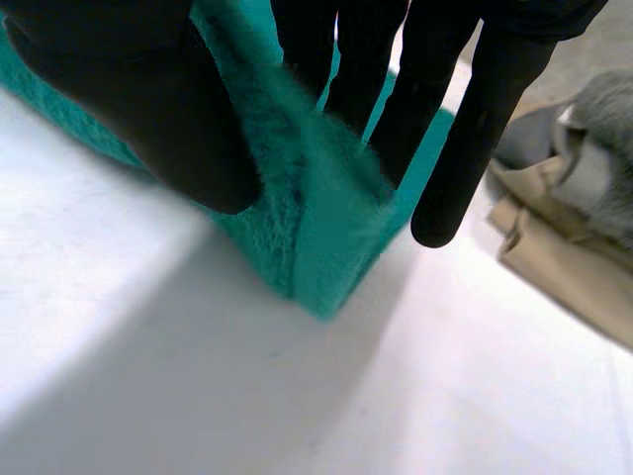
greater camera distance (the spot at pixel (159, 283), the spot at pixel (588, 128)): The spot at pixel (588, 128).
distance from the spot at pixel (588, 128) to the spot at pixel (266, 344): 0.266 m.
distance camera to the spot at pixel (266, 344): 0.150 m.
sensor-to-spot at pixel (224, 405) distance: 0.134 m.
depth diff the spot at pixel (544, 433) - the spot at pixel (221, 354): 0.035 m.
